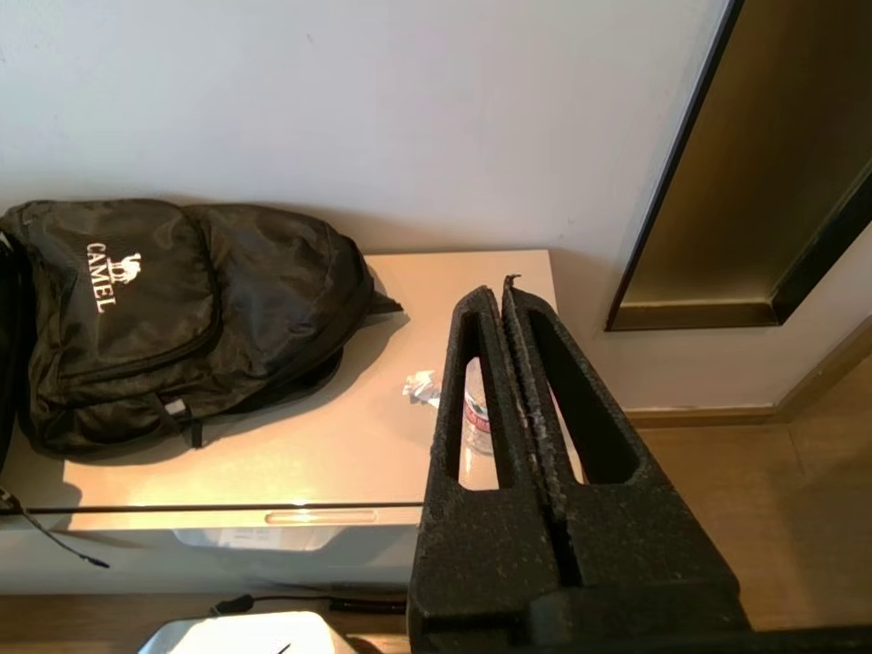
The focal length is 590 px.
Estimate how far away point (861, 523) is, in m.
1.324
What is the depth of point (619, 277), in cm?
88.3
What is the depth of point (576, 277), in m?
0.881
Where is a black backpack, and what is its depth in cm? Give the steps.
Position in the image: (203, 301)
Edges: (37, 330), (375, 301)
Size in the image = √((375 − 37)² + (330 − 301)²) = 339 px
Actual size ≈ 39.1 cm
Distance from the camera = focal length × actual size / size in the image = 590 × 39.1 / 339 = 68.1 cm
